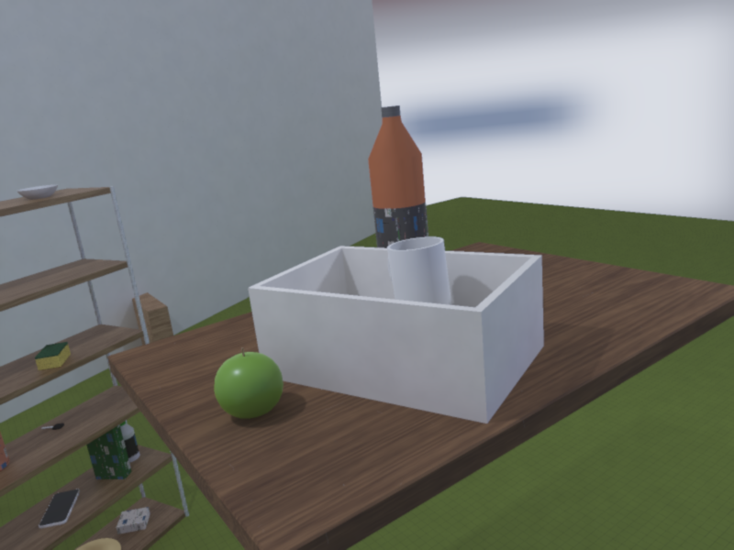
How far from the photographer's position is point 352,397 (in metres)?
0.67

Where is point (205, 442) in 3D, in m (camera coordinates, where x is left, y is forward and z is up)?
(0.168, 0.607, -0.175)

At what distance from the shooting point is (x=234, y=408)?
0.62m

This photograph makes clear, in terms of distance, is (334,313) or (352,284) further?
(352,284)

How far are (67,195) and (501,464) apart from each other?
1547 millimetres

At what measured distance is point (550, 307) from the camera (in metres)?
0.87

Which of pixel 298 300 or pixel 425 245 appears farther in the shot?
pixel 425 245

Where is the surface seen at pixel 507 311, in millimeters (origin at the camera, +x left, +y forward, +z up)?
(-149, 616, -38)

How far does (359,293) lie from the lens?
34.08 inches

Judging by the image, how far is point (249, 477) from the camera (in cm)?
54.1

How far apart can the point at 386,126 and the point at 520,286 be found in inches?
15.41

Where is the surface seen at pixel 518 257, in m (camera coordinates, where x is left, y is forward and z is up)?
(-0.187, 0.717, 0.022)

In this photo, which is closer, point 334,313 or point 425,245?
point 334,313

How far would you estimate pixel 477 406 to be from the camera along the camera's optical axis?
58.5cm

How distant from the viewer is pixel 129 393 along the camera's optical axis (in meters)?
0.79

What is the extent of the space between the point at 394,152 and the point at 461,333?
422 millimetres

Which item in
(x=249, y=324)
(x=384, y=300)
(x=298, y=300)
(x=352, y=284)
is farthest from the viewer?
(x=249, y=324)

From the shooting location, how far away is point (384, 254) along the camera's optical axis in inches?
32.30

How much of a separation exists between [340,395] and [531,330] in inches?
9.42

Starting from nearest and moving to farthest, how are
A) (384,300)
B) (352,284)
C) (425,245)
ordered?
1. (384,300)
2. (425,245)
3. (352,284)

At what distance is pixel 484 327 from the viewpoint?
22.12 inches

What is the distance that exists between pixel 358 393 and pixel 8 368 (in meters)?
1.26

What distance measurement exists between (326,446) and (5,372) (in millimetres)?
1279
